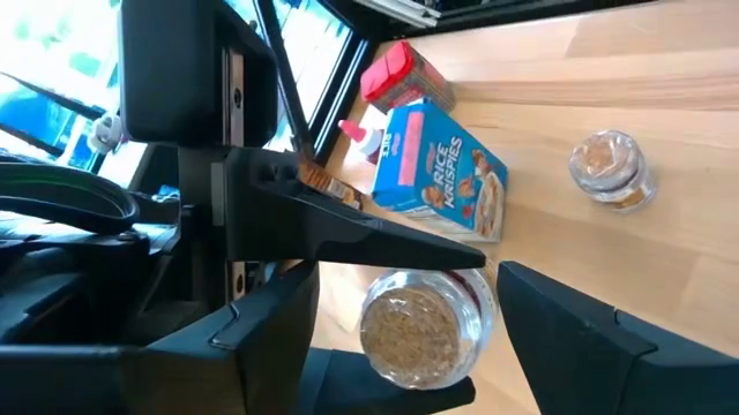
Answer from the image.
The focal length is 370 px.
the depth at the spice jar @ (609, 168)?
Answer: Approx. 225 mm.
By how much, and which way, is the spice jar @ (609, 168) off to the side of the gripper?
Answer: Right: 133 mm.
